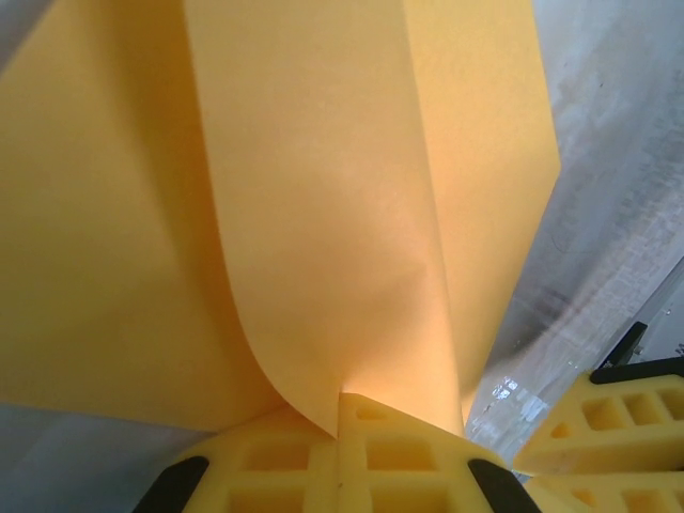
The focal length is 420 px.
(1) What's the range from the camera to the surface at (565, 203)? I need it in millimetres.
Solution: Close to 139 millimetres.
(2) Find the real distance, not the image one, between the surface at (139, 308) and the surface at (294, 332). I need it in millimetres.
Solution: Roughly 27 millimetres.
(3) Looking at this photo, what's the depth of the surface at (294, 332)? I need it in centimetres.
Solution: 7.2 centimetres, roughly.
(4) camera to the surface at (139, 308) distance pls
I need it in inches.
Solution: That's 2.1 inches.
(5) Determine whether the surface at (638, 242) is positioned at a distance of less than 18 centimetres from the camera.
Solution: No
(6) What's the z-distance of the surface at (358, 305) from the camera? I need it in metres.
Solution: It's about 0.080 metres away.
